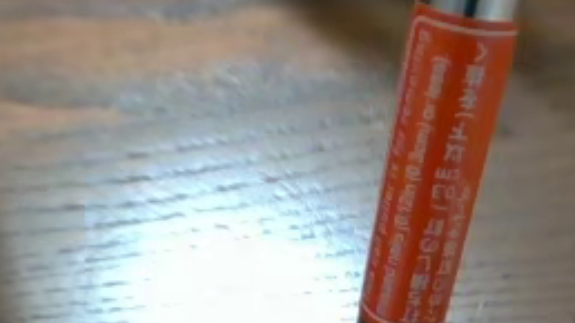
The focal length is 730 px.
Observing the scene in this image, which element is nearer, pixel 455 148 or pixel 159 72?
pixel 455 148

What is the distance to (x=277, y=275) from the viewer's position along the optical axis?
17.7cm

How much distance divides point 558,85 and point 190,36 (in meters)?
0.080

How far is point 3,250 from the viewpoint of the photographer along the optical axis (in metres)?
0.181

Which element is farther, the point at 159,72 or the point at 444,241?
the point at 159,72

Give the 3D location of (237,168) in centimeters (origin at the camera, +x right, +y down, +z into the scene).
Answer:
(-1.2, 0.2, 17.0)

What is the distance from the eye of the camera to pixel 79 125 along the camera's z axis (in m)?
0.170

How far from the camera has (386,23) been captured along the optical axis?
0.158 metres

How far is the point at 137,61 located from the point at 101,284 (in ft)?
0.191

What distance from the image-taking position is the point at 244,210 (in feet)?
0.567

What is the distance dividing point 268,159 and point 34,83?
0.188ft

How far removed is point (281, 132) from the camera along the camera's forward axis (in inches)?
6.55

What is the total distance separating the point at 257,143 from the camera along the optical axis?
16.8 cm

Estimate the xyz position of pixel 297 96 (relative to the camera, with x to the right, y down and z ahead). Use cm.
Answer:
(0.2, -1.4, 16.4)

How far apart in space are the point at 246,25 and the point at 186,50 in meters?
0.015

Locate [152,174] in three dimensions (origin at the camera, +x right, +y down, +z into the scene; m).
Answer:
(-0.032, 0.003, 0.172)

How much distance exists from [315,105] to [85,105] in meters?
0.053

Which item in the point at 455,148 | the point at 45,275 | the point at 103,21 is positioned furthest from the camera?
the point at 45,275

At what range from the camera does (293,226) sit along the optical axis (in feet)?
0.567

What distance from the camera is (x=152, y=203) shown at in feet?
0.572

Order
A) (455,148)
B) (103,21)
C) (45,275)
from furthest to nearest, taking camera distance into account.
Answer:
(45,275)
(103,21)
(455,148)

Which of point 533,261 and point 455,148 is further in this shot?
point 533,261

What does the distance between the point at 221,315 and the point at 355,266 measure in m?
0.037
